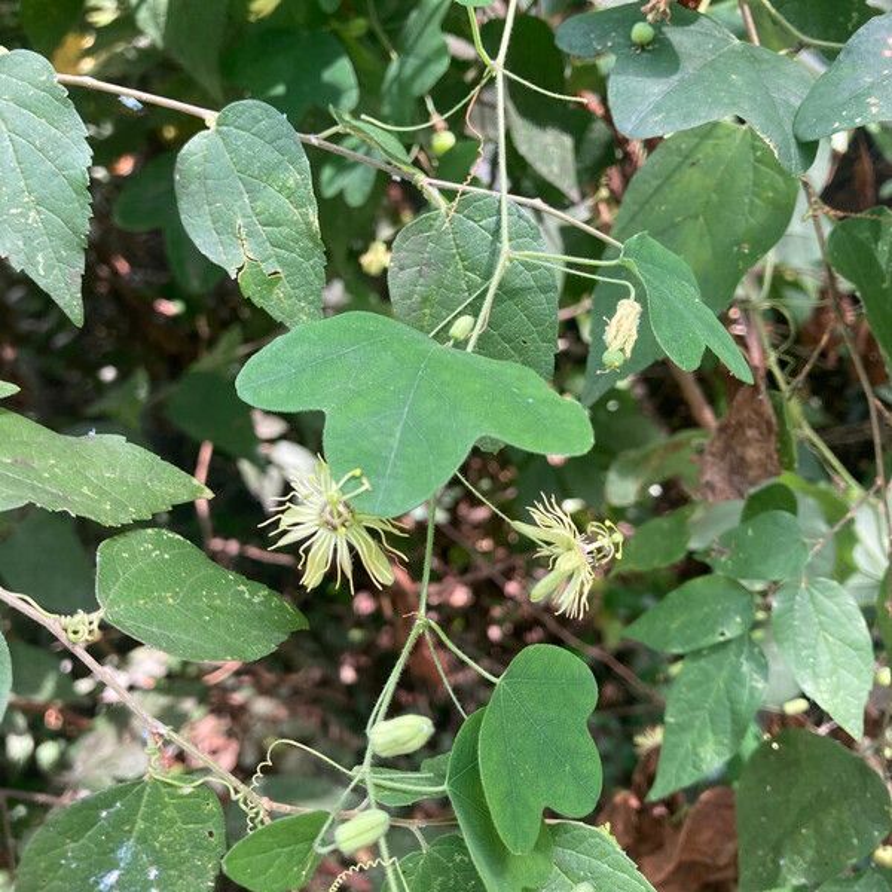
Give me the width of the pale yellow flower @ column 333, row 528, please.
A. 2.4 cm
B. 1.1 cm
A. 2.4 cm
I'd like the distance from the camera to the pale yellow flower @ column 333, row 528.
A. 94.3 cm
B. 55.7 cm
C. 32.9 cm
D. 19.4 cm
C. 32.9 cm
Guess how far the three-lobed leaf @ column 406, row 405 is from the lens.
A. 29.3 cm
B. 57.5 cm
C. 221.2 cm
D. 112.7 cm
A. 29.3 cm
